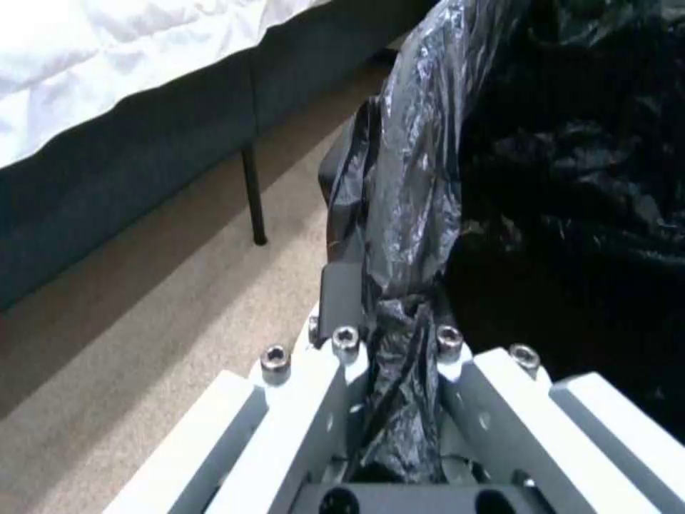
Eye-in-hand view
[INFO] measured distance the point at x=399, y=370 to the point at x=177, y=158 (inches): 18.9
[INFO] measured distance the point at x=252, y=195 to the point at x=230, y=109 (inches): 6.5
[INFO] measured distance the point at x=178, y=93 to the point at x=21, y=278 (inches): 9.3
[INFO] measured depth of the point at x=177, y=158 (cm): 48.7
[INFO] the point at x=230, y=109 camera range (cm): 54.4
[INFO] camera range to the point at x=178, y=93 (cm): 45.5
